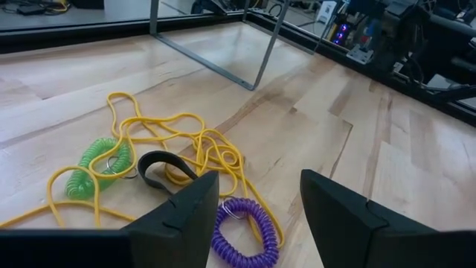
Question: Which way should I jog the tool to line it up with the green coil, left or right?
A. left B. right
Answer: A. left

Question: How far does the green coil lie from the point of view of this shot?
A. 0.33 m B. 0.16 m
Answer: B. 0.16 m

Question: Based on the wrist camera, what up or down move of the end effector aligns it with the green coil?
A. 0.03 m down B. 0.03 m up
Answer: A. 0.03 m down

